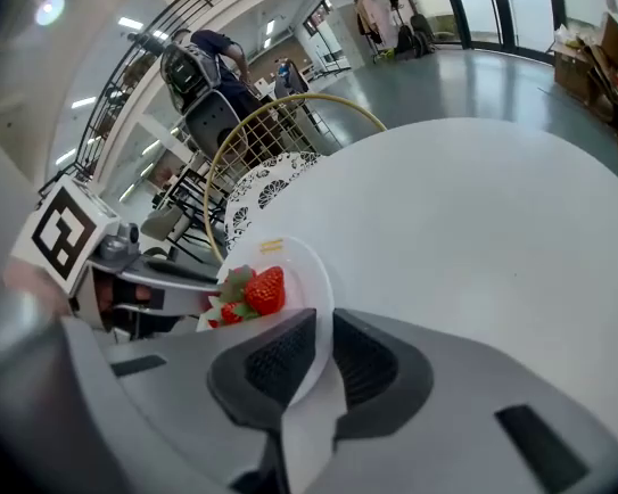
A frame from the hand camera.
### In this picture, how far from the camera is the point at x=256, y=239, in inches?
The depth of the point at x=256, y=239 is 8.8 inches.

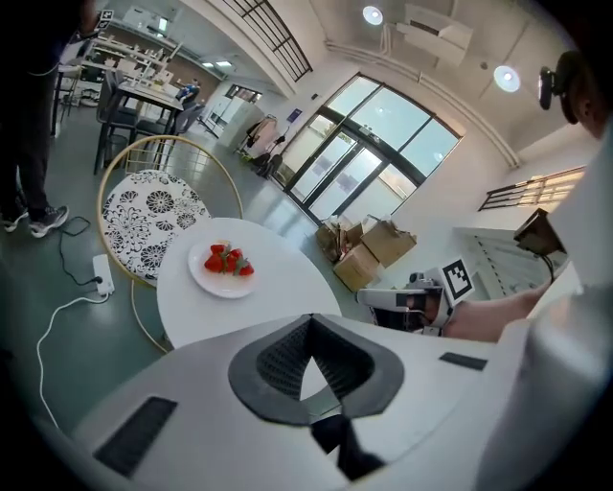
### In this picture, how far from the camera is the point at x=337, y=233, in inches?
The depth of the point at x=337, y=233 is 110.5 inches.

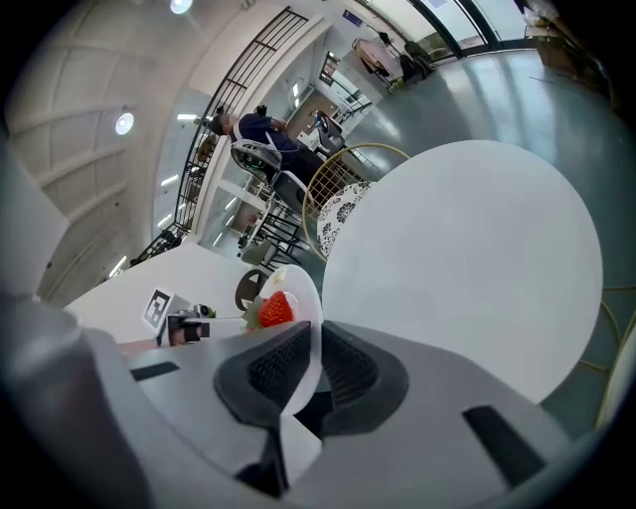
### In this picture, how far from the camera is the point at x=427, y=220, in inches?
The depth of the point at x=427, y=220 is 8.9 inches.

